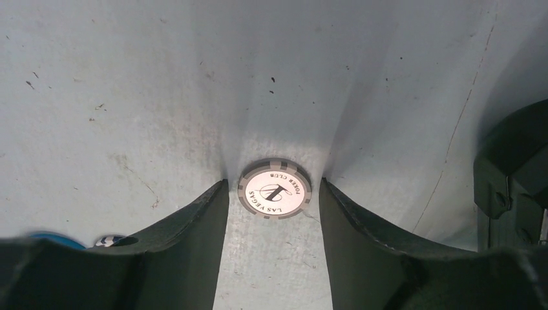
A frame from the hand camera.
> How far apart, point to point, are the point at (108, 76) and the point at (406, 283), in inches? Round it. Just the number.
5
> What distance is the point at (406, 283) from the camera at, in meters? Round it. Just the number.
0.05
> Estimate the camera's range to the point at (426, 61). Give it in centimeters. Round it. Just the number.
11
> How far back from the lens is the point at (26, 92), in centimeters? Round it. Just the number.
12
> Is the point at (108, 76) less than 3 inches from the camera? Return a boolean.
False
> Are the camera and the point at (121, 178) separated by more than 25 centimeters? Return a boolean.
False
